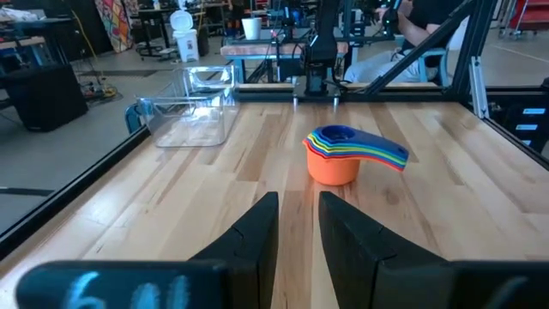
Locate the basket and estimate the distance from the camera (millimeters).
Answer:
[193,112], 525 millimeters

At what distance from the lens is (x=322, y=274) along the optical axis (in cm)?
28.9

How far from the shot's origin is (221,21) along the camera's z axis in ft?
14.781

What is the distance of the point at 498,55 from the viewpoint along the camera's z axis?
3495 mm

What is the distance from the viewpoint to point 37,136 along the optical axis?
2.700m

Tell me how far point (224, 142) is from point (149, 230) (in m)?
0.252

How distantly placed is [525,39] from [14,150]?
6716 millimetres

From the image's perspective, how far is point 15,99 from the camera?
2619 millimetres

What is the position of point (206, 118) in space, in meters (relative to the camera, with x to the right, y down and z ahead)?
(-0.134, -0.073, 0.533)

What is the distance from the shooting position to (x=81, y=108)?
3.110m

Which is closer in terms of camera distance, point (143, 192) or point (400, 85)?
point (143, 192)

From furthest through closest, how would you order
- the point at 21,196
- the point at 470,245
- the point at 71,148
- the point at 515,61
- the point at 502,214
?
the point at 515,61, the point at 71,148, the point at 21,196, the point at 502,214, the point at 470,245

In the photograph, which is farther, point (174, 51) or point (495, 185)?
point (174, 51)

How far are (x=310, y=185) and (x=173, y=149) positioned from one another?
0.954ft

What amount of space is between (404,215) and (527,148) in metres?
0.315

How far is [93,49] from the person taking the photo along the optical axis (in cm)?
406.3

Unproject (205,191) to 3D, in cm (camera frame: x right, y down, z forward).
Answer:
(-10.9, 5.4, 42.7)

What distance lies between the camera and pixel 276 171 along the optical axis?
46.6 cm
